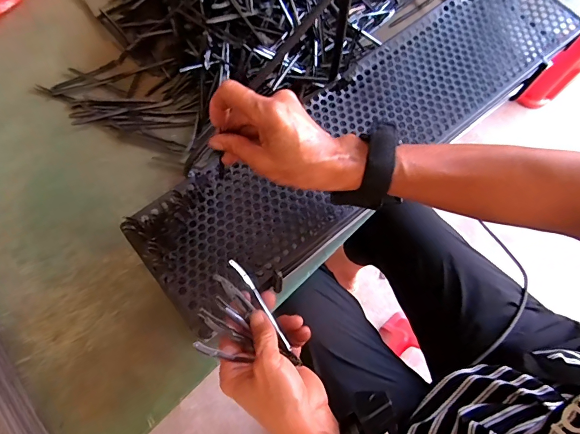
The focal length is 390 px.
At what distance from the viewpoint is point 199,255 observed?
1.318 ft

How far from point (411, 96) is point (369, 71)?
59 mm

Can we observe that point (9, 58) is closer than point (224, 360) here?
No

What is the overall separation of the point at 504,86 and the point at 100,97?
523 mm

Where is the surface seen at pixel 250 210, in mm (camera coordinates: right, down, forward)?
(-42, -7, 415)

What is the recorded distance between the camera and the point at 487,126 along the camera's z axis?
1.16 m

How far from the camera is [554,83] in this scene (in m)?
1.12

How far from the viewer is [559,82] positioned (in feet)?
3.67

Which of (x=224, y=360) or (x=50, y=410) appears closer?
(x=224, y=360)

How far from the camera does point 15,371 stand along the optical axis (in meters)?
0.43

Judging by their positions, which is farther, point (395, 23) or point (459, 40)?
point (395, 23)

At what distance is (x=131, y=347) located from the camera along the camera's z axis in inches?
17.84

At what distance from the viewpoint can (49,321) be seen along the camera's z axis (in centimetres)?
46.0

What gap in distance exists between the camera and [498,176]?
0.30 m

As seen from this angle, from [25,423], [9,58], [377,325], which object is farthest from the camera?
[377,325]

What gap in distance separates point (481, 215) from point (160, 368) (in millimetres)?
377

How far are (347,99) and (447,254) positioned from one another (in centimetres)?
24.7

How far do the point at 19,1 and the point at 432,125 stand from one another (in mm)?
613

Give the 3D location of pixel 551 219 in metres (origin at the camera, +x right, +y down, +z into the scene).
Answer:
(0.205, 0.002, 0.304)

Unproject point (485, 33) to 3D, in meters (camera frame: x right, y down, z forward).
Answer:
(0.248, -0.232, 0.491)

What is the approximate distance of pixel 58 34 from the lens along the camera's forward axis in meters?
0.58

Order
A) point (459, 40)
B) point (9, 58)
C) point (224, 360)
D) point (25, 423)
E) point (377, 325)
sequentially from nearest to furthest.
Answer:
point (224, 360)
point (25, 423)
point (459, 40)
point (9, 58)
point (377, 325)

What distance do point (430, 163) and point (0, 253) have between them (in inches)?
20.07
